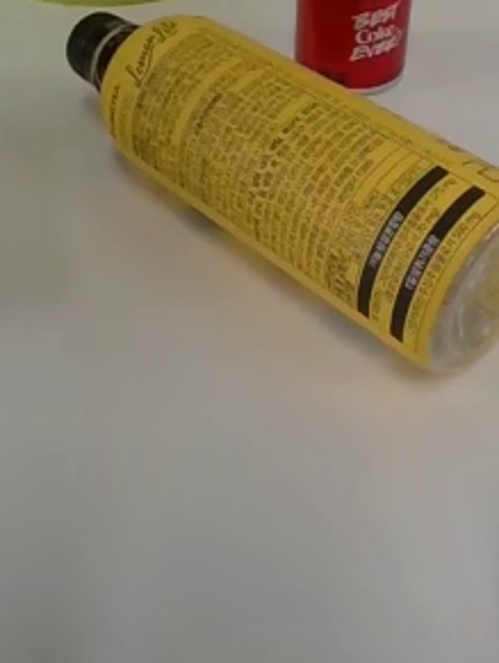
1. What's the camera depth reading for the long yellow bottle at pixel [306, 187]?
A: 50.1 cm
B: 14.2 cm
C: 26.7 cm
C
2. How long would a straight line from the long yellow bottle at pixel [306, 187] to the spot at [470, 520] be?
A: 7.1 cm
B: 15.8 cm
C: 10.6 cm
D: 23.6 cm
C
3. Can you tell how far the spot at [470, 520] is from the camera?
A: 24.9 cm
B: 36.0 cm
A
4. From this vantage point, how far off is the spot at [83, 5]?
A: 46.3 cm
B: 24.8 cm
A
